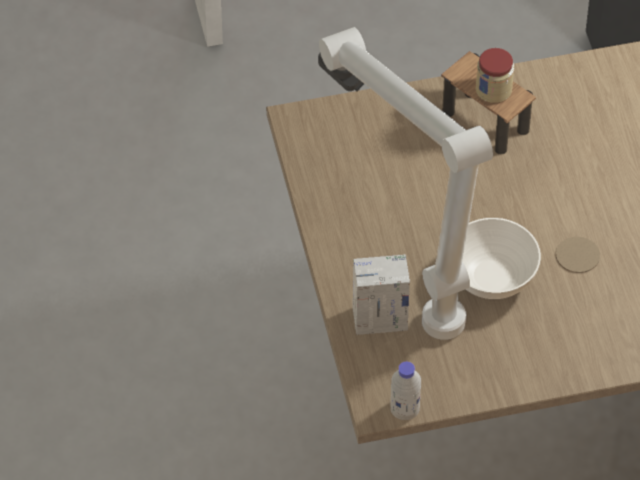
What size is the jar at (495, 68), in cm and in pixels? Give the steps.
Real span: about 11.0 cm
Edge pixels: (495, 48), (495, 102)
Apparent span = 102 - 48 = 54 px
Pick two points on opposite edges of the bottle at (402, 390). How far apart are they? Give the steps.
Real span: about 5.5 cm
Edge pixels: (391, 390), (420, 391)
Apparent span = sqrt((420 - 391)^2 + (391 - 390)^2) = 29 px
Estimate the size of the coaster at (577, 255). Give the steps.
Real span: about 8.6 cm
Edge pixels: (556, 255), (599, 255)
Apparent span = 599 - 556 = 43 px
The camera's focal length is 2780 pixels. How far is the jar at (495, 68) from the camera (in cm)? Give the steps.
Depth = focal length * real span / apparent span = 2780 * 11.0 / 54 = 566.3 cm
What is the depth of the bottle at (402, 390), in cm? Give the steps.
Depth = focal length * real span / apparent span = 2780 * 5.5 / 29 = 527.2 cm
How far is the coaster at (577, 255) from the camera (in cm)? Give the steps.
Depth = focal length * real span / apparent span = 2780 * 8.6 / 43 = 556.0 cm
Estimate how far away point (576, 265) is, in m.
5.525
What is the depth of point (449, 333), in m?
5.403
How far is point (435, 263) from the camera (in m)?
5.533
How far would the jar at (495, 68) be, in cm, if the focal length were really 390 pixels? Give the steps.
Depth = focal length * real span / apparent span = 390 * 11.0 / 54 = 79.4 cm
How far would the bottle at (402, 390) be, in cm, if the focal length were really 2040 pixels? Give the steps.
Depth = focal length * real span / apparent span = 2040 * 5.5 / 29 = 386.9 cm
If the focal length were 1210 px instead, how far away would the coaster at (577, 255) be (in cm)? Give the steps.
Depth = focal length * real span / apparent span = 1210 * 8.6 / 43 = 242.0 cm
